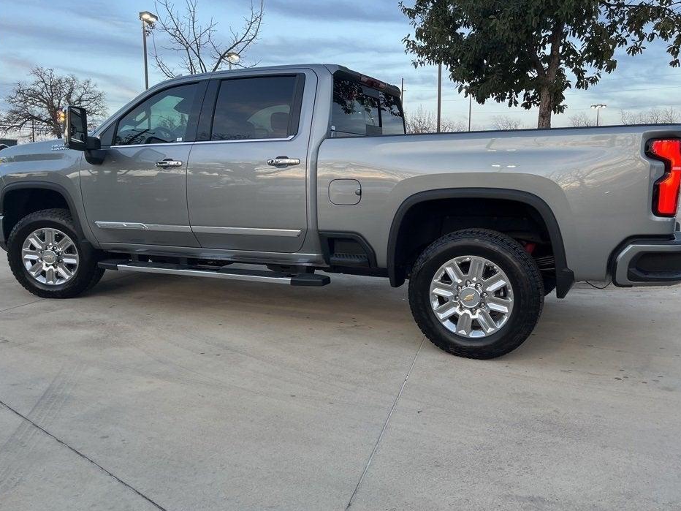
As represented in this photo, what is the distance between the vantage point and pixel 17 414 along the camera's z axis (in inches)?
130

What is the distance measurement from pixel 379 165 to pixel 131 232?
2.43 metres

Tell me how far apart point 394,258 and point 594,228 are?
4.44 ft

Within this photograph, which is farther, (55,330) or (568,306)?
(568,306)

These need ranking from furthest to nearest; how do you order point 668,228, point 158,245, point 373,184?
1. point 158,245
2. point 373,184
3. point 668,228

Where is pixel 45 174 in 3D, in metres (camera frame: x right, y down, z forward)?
(-2.73, -0.75, 5.73)

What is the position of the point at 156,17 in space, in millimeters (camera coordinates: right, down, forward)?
(-5107, -6574, 17111)

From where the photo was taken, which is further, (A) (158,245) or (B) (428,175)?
(A) (158,245)

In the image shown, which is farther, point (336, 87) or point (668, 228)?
point (336, 87)

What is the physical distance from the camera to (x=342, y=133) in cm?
493

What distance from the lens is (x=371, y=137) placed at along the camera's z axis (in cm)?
443

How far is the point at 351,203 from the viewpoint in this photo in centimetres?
450

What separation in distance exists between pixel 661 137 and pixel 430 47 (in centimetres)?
500

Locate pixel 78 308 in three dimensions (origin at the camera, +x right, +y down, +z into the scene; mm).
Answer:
(-2383, 485, 5631)

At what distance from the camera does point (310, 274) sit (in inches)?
193

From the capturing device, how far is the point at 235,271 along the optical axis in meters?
5.10

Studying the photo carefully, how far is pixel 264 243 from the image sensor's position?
4946 mm

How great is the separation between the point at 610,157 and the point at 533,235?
86 cm

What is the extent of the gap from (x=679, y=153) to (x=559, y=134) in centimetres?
69

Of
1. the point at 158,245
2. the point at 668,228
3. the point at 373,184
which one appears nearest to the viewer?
the point at 668,228

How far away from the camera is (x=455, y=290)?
425 cm

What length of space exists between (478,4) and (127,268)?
4949 millimetres

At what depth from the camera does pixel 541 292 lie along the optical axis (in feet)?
13.2
